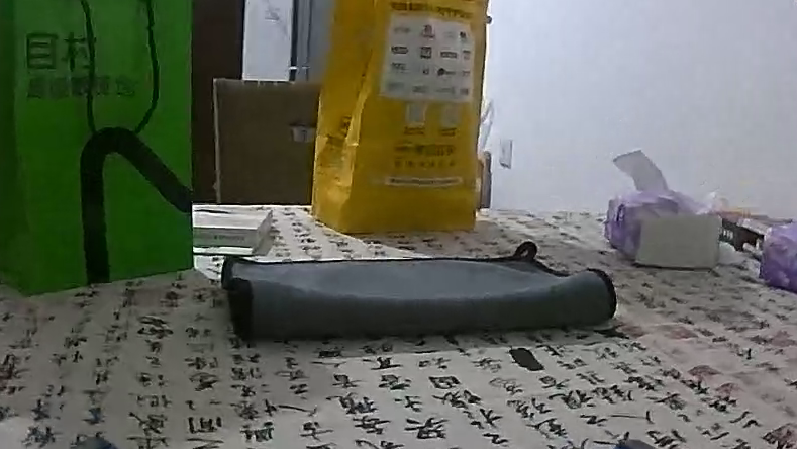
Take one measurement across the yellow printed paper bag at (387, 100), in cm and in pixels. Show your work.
Real span ≈ 19.3 cm
Edge pixels: (321, 97), (480, 106)
Span in the image = sqrt((480 - 321)^2 + (106 - 97)^2) = 159 px
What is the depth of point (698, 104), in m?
1.347
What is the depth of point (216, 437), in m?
0.371
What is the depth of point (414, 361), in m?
0.488
